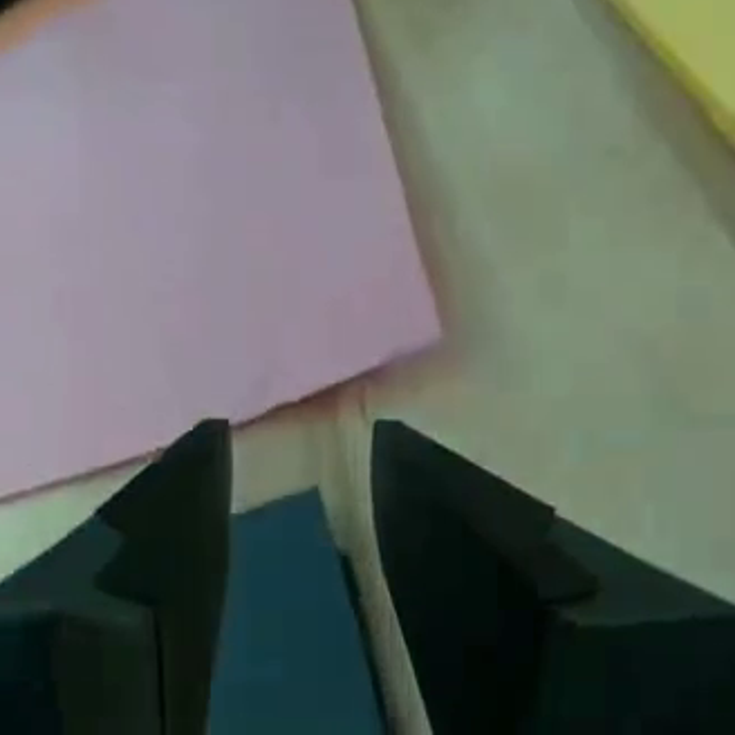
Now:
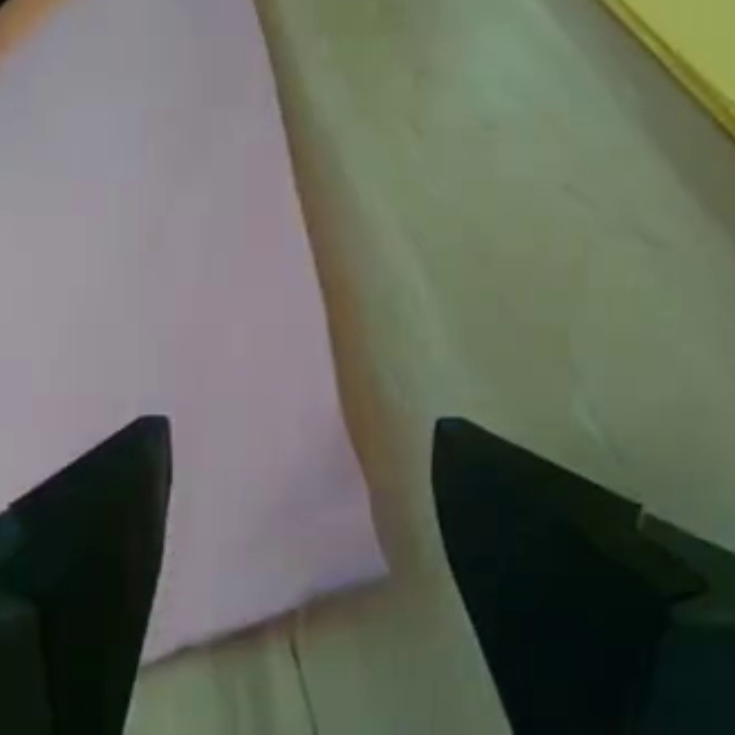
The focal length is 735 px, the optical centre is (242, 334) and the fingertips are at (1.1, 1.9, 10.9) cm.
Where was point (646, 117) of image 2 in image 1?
[627, 72]
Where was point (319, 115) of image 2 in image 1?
[395, 60]
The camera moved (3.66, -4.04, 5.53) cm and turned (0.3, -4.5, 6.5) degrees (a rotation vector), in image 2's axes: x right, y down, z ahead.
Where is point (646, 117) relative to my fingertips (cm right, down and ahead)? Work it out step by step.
In image 1: (627, 72)
Lens distortion: small
Corrected for the turn = (627, 72) rotated by (-0.3, 4.5, -6.5) degrees = (669, 18)
Parallax in y = 18 - 117 = -99 px
Pixels from centre = 18 - 334 = -316 px
Depth = (focal length * move down - pixels from centre * move ahead) / parallax = (735 * (-4.04) - (-316) * 5.53) / (-99) = (-2969.4 - (-1747.48)) / (-99) = -1221.92 / (-99) = 12.3 cm
Right of the camera = (x - centre x) * depth / focal length = (646 - 242) * 12.3 / 735 = 6.8 cm
Down from the camera = (y - centre y) * depth / focal length = (117 - 334) * 12.3 / 735 = -3.6 cm
From the fingertips = (right, down, depth) - fingertips = (6.8, -3.6, 12.3) - (1.1, 1.9, 10.9) = (5.7, -5.5, 1.4) cm
If I closed now, would that point be between the fingertips? no
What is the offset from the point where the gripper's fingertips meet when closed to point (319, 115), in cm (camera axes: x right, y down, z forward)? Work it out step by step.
In image 1: (395, 60)
Lens distortion: small
Corrected for the turn = (395, 60) rotated by (-0.3, 4.5, -6.5) degrees = (423, 40)
Parallax in x = 423 - 319 = 104 px
Pixels from centre = 423 - 242 = 181 px
Depth = (focal length * move right - pixels from centre * move ahead) / parallax = (735 * 3.66 - 181 * 5.53) / 104 = (2690.1 - 1000.93) / 104 = 1689.17 / 104 = 16.2 cm
Right of the camera = (x - centre x) * depth / focal length = (319 - 242) * 16.2 / 735 = 1.7 cm
Down from the camera = (y - centre y) * depth / focal length = (115 - 334) * 16.2 / 735 = -4.8 cm
From the fingertips = (right, down, depth) - fingertips = (1.7, -4.8, 16.2) - (1.1, 1.9, 10.9) = (0.6, -6.7, 5.3) cm
If I closed now, would that point be between the fingertips? no
